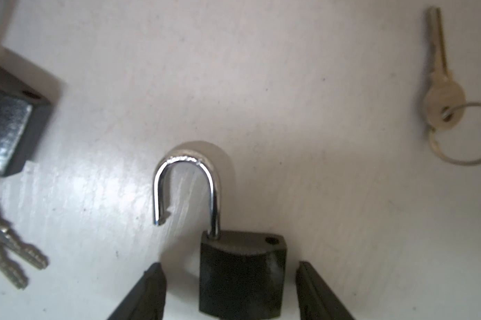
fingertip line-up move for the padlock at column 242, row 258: Right: 0.005 m, up: 0.015 m.
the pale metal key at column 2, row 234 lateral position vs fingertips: Left: 0.090 m.
